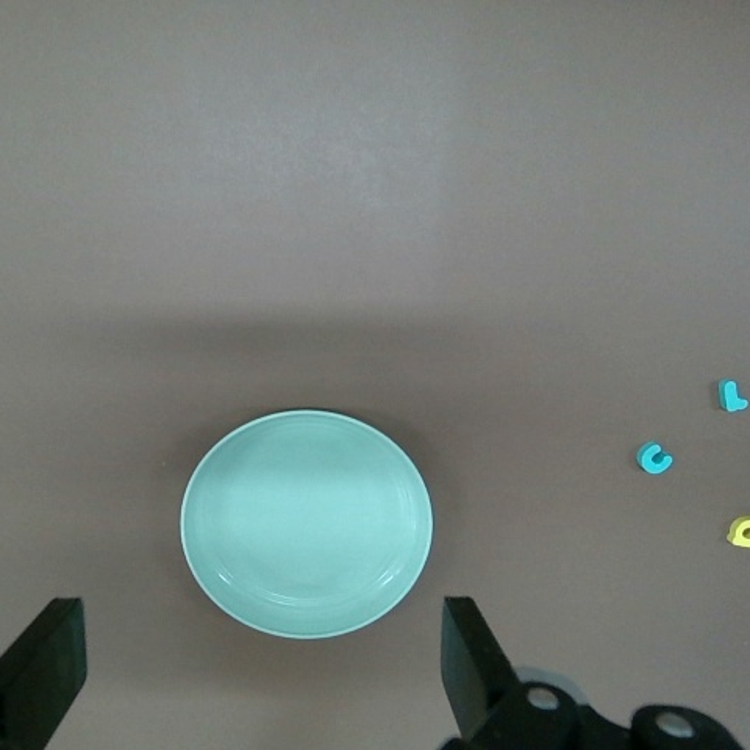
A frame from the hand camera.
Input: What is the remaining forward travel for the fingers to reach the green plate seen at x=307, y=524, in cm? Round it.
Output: 33 centimeters
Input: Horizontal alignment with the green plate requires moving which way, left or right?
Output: Right
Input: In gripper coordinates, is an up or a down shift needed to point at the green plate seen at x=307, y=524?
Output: Down
